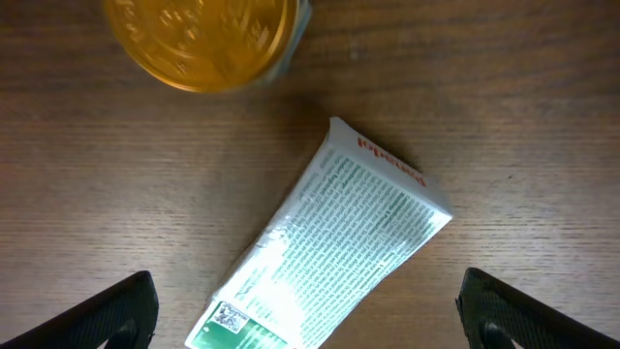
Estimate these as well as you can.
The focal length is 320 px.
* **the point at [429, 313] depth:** 16 cm.
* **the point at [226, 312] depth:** 13 cm.
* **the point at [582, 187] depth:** 13 cm.
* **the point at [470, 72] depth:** 11 cm.
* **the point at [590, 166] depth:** 12 cm.
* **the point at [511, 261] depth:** 14 cm.
